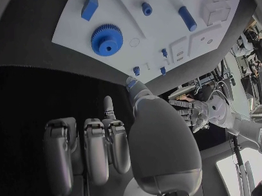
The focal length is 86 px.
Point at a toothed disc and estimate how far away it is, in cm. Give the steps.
Pixel: (108, 40)
Edge pixels: (106, 24), (106, 56)
Size in the image = 56 - 24 = 32 px
True size ~ 4.8 cm
Distance from the camera = focal length * true size / size in the image = 86 * 4.8 / 32 = 12.9 cm
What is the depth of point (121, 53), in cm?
18.8
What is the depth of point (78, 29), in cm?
9.9
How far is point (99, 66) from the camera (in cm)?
21.1
